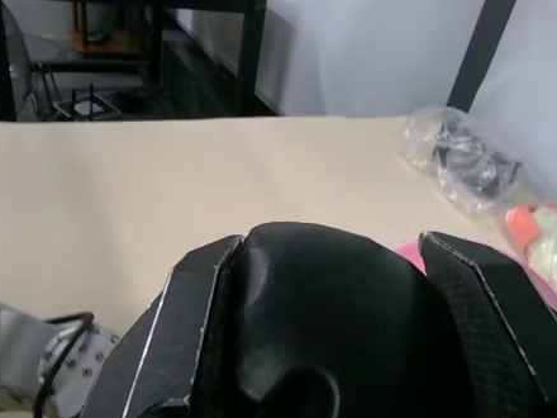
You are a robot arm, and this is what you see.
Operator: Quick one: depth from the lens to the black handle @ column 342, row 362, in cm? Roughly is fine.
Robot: ~7 centimeters
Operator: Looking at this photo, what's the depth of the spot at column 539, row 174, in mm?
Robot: ~915 millimeters
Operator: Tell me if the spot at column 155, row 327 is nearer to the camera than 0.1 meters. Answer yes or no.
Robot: yes
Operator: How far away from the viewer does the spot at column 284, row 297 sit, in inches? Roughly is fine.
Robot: ~3 inches
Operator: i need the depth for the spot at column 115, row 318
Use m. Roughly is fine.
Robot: ~0.46 meters
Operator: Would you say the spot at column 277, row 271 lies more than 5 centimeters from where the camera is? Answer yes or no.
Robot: yes
